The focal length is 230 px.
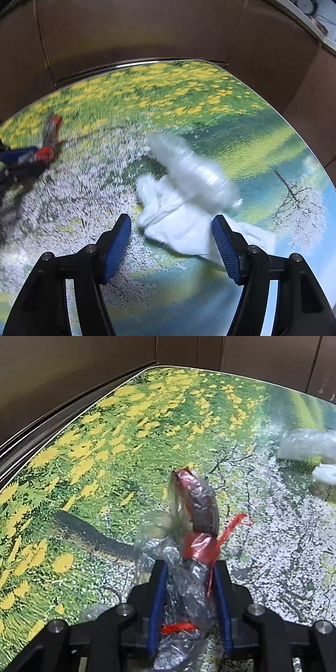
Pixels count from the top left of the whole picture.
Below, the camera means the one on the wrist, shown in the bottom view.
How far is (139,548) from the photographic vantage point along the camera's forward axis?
0.13 meters

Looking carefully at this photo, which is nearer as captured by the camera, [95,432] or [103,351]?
[95,432]

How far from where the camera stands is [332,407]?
1.019ft

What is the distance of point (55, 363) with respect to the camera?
29.0 centimetres

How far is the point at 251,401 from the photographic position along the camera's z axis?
291 mm

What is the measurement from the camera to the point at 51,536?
5.86 inches

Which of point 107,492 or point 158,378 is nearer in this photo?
point 107,492

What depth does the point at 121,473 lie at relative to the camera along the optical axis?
7.46 inches

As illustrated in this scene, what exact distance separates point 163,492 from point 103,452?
0.08 meters

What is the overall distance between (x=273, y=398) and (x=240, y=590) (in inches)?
12.83

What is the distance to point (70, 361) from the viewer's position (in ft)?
1.03

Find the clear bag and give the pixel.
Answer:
(316,444)

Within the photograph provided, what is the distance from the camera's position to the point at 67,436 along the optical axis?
9.23 inches

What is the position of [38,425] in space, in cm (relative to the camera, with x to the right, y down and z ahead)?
(-22.0, -12.9, 32.0)

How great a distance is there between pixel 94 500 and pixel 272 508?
5.39 inches

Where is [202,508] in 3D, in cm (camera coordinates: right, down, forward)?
(1.7, 0.2, 11.2)

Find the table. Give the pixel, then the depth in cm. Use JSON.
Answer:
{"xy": [83, 465], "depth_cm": 19.9}

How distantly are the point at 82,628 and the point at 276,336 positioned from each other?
3.775ft

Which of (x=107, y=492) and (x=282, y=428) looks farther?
(x=282, y=428)
